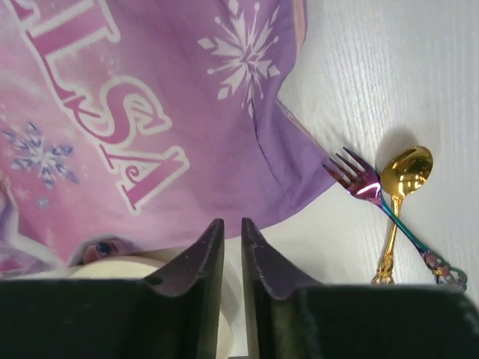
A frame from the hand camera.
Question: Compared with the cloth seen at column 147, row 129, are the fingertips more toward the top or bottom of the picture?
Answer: Bottom

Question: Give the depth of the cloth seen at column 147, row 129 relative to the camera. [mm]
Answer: 237 millimetres

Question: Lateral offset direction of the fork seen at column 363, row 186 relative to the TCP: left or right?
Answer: Right

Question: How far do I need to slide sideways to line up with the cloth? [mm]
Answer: 71 millimetres to the left

